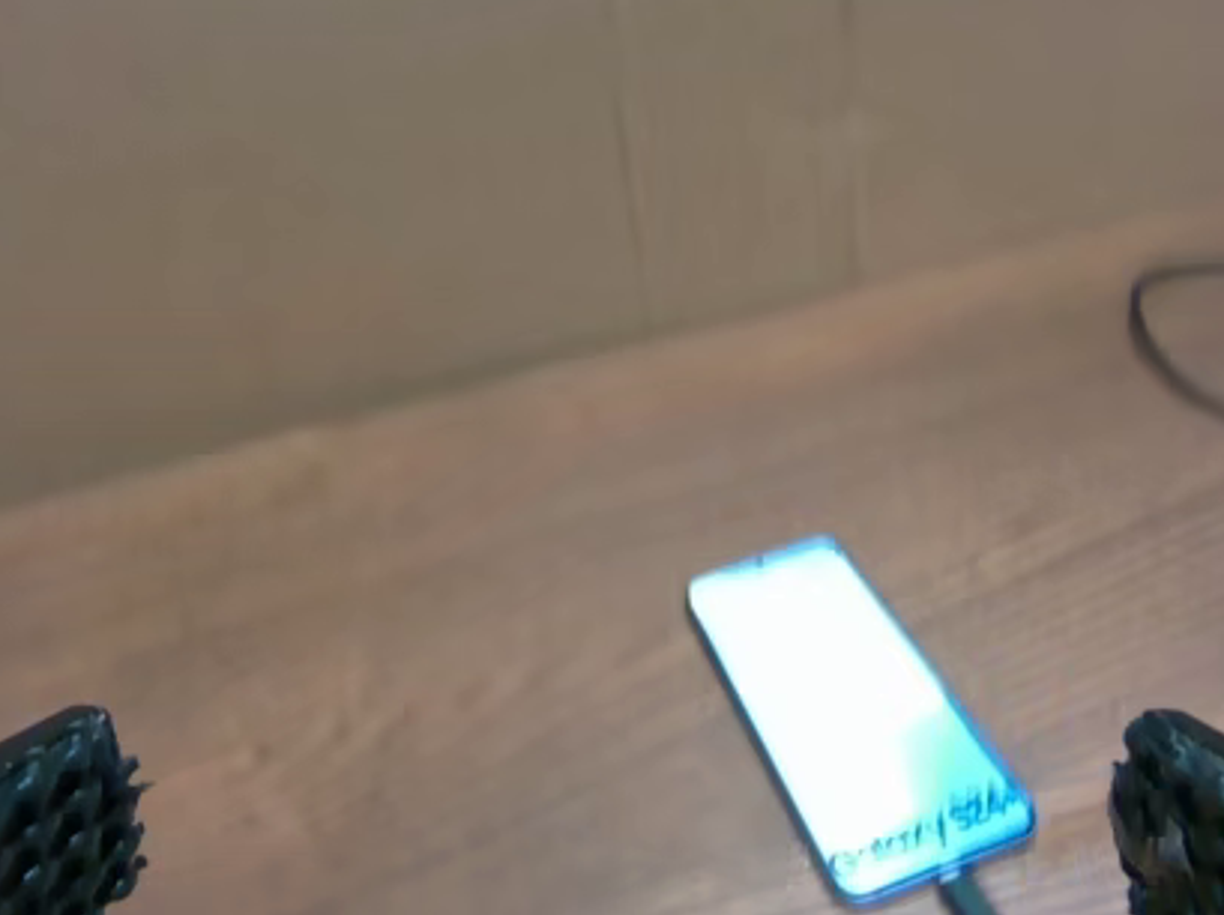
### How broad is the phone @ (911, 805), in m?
The phone @ (911, 805): about 0.076 metres.

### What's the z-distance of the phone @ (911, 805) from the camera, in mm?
Depth: 342 millimetres.

